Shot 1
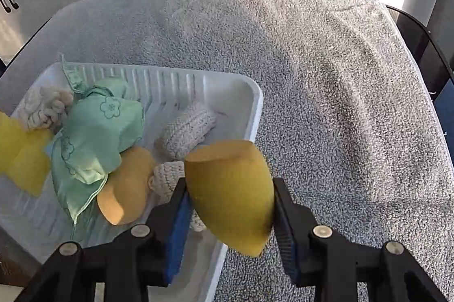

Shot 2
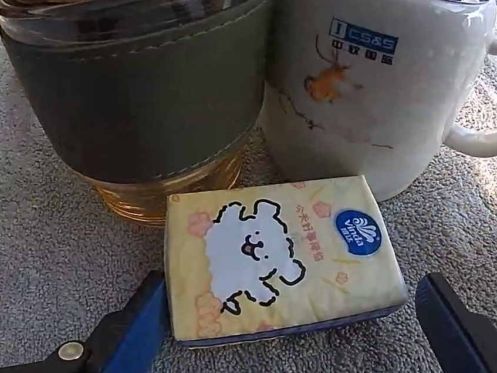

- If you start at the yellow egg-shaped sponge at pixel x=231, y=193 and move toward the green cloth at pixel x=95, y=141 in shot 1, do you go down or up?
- Up.
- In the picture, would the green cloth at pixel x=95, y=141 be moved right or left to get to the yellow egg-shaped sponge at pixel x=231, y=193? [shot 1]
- Right.
